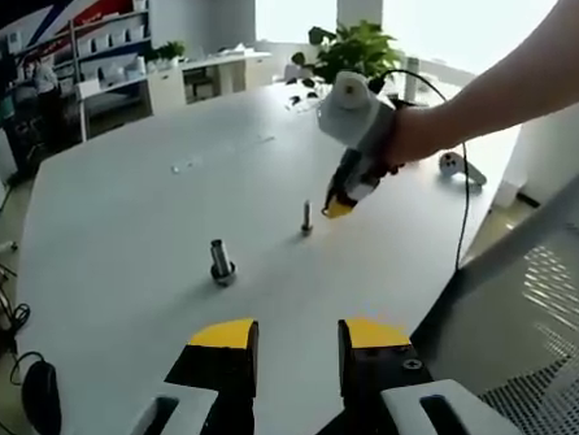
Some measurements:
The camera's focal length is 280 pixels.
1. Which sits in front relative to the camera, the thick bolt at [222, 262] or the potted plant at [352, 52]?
thick bolt
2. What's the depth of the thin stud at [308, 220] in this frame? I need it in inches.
16.1
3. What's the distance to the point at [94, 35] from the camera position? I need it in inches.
127.1
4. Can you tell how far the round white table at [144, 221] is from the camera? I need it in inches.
17.9
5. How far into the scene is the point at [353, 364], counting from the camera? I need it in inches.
3.3
